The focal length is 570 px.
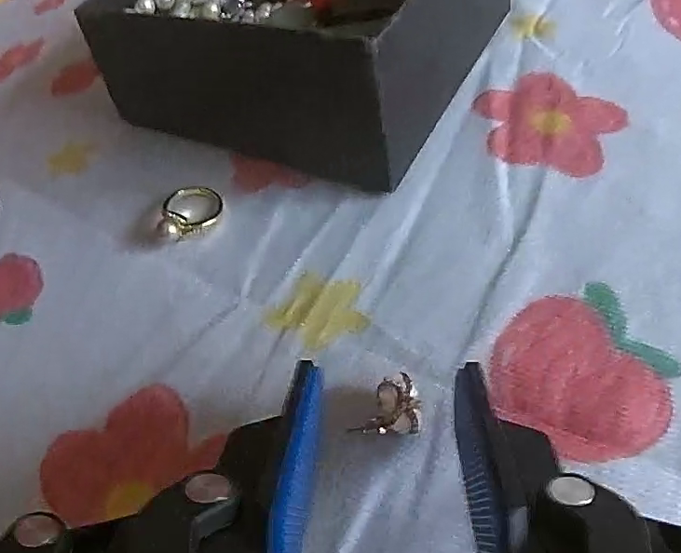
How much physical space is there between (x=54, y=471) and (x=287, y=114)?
0.407ft

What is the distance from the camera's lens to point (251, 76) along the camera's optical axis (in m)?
0.162

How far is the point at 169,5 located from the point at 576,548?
0.220 meters

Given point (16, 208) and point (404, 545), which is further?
point (16, 208)

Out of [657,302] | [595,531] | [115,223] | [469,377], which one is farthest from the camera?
[115,223]

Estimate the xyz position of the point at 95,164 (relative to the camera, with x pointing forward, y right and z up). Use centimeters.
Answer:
(21.2, -9.9, 4.3)

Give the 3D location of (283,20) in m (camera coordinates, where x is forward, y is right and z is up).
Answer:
(0.207, -0.023, 0.099)

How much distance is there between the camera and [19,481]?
137 mm

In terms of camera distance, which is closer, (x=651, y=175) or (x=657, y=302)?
(x=657, y=302)

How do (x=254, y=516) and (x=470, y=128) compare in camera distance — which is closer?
(x=254, y=516)

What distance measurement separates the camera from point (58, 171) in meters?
0.213

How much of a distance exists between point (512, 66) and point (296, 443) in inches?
6.94

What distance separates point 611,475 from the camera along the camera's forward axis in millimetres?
117

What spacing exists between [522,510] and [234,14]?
0.209 metres

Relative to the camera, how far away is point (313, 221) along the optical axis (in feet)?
0.579

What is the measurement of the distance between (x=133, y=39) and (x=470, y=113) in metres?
0.122

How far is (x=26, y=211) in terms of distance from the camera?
0.664 ft

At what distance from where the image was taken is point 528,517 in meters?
0.077

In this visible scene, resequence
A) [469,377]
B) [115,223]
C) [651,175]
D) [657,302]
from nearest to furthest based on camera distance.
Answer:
1. [469,377]
2. [657,302]
3. [651,175]
4. [115,223]

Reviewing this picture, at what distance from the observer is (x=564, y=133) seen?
0.184m

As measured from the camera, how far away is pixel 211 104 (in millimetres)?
183

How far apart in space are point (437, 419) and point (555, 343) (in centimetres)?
3.7

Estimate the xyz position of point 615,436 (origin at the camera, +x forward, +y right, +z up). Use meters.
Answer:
(0.122, 0.064, -0.039)
